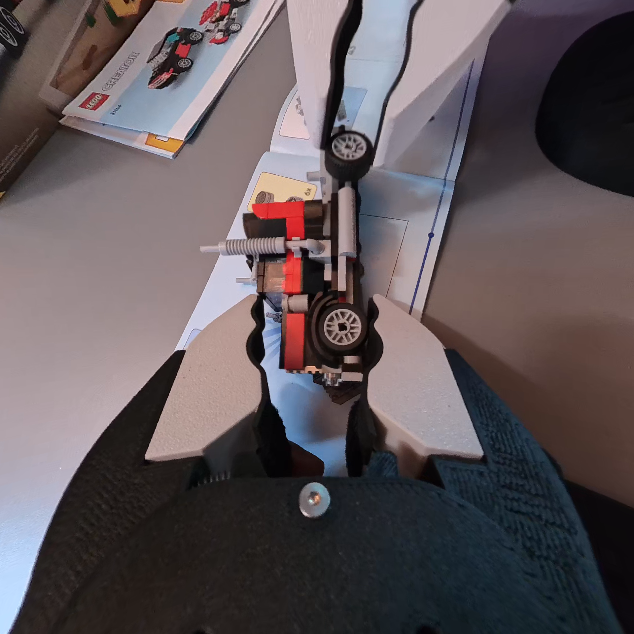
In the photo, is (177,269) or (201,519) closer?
(201,519)

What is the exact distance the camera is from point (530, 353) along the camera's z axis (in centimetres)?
13.0

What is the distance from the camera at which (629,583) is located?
8.9 cm

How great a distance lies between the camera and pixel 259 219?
0.119 meters

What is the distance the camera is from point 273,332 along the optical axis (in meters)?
0.150

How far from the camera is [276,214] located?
0.391ft

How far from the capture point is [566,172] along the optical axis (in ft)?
0.510

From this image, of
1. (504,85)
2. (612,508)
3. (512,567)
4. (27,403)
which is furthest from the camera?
(504,85)

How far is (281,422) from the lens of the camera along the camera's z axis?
0.134 meters

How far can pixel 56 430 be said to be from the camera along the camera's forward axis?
0.149 m

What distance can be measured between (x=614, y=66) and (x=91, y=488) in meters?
0.292

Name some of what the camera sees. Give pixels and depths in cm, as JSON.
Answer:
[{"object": "red-and-black lego car", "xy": [308, 274], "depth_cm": 11.8}, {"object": "open instruction booklet", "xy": [394, 247], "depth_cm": 15.5}]

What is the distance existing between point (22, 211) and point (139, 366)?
6.80 inches

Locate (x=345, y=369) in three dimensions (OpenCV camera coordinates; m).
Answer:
(0.011, 0.020, 0.103)

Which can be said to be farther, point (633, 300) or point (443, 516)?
point (633, 300)

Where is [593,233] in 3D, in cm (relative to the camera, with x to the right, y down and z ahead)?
(14.9, -4.5, 14.3)

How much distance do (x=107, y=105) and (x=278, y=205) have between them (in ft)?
0.747

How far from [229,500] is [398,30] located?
31.4cm
